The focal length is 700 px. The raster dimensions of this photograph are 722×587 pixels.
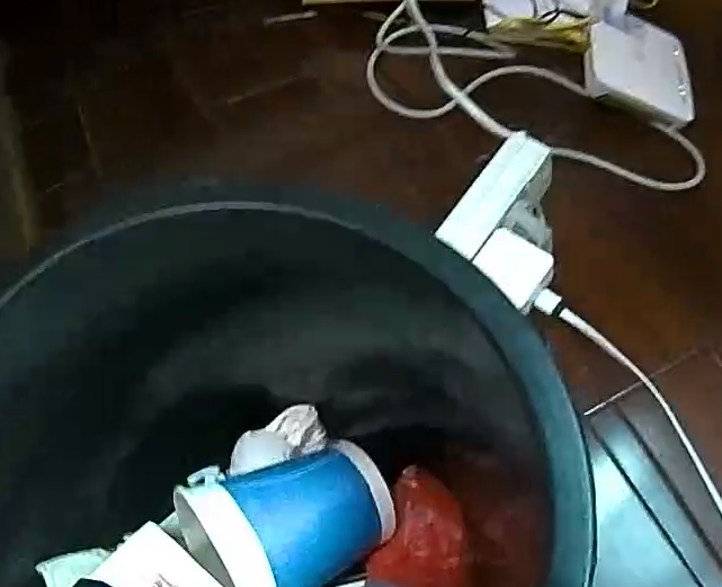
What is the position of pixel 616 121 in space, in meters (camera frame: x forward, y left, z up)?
(0.627, -0.243, 0.173)

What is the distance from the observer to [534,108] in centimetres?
63.8

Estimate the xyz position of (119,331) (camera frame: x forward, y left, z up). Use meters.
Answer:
(0.292, 0.106, -0.015)

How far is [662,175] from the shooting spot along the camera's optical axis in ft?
1.920

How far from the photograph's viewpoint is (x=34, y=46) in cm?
78.5

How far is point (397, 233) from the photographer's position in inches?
9.45

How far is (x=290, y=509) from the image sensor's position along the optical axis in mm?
280

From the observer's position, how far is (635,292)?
516mm

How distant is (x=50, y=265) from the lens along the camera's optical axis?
0.823 ft

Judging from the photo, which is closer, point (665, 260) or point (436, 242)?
point (436, 242)

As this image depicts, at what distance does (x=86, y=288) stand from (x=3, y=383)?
0.169ft

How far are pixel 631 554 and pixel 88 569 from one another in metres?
0.325

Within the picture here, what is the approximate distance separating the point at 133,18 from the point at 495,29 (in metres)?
0.442

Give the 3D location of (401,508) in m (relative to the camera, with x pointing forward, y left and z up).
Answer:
(0.311, -0.018, -0.100)

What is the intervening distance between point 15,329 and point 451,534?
211 mm

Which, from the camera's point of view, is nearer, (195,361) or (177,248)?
(177,248)

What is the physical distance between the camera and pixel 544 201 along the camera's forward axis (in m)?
0.572

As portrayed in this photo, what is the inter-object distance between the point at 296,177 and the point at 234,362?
299mm

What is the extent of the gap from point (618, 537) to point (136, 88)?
0.635 meters

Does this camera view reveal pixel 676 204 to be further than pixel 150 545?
Yes

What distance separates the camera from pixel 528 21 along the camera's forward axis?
0.653 metres

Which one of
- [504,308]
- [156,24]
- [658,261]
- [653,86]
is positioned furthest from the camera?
[156,24]

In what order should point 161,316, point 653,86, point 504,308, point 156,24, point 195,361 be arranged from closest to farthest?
point 504,308 < point 161,316 < point 195,361 < point 653,86 < point 156,24
